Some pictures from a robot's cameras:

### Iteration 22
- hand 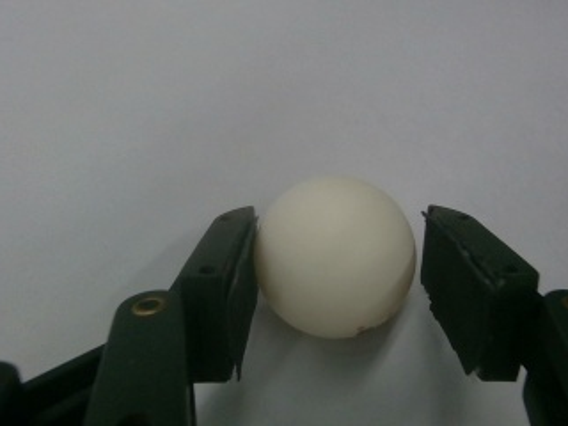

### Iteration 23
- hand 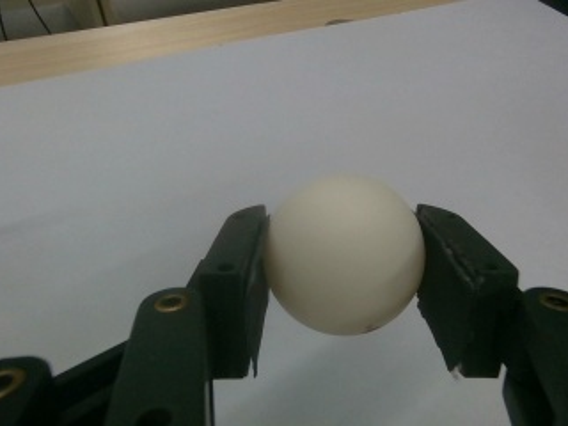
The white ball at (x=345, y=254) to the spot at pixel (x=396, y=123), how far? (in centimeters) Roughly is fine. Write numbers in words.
Twenty-three centimetres
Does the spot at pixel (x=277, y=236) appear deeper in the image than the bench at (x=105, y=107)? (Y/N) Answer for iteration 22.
N
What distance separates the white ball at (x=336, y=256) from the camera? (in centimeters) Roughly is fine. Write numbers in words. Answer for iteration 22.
Seven centimetres
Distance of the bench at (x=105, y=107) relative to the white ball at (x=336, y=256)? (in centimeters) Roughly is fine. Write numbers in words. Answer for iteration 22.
Twelve centimetres
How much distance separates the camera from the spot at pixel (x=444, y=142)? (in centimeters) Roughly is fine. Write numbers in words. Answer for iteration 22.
Fifteen centimetres
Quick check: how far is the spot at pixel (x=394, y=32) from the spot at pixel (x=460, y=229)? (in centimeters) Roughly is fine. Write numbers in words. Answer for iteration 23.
Thirty-four centimetres
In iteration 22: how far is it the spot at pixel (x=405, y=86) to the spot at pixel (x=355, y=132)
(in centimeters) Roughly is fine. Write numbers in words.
Four centimetres
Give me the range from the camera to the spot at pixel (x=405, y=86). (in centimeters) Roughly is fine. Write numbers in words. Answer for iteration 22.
Seventeen centimetres
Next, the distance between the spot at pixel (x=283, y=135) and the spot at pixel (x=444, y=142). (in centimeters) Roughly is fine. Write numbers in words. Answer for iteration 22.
Seven centimetres
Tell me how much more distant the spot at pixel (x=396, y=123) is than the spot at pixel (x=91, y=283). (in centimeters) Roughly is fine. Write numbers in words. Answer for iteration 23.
Nine centimetres
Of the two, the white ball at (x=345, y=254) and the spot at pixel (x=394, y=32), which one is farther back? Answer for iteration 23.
The spot at pixel (x=394, y=32)
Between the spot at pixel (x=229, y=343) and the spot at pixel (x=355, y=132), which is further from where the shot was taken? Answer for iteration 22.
The spot at pixel (x=355, y=132)
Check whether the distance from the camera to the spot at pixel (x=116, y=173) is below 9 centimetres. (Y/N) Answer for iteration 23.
N
